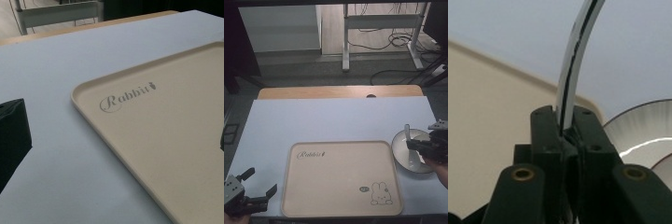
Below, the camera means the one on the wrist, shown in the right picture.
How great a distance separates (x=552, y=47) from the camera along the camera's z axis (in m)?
0.344

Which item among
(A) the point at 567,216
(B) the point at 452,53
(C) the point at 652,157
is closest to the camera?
(A) the point at 567,216

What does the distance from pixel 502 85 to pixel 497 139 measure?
0.067 meters

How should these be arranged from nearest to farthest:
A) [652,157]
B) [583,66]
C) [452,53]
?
[652,157] < [583,66] < [452,53]

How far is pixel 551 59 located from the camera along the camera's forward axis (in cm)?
33.3

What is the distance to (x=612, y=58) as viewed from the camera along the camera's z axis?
325 millimetres

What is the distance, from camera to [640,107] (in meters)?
0.252

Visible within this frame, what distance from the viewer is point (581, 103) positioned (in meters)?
0.289

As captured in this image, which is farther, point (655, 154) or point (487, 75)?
point (487, 75)

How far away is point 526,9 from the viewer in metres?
0.385

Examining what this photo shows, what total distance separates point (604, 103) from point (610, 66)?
5.0cm

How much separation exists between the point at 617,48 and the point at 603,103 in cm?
7.8

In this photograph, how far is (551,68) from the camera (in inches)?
12.80

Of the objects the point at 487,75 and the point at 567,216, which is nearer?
the point at 567,216

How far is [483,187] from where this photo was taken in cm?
25.7

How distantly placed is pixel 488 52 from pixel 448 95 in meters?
0.077

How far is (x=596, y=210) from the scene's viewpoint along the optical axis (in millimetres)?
79

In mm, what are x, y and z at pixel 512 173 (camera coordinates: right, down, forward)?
(-12, 16, 71)

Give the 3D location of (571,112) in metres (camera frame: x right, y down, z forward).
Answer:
(0.004, 0.000, 0.107)

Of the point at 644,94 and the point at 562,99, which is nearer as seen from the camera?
the point at 562,99

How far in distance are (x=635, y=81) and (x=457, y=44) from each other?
0.721 ft

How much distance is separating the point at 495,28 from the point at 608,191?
338 mm

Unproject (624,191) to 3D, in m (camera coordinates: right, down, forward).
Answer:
(0.015, 0.018, 0.067)
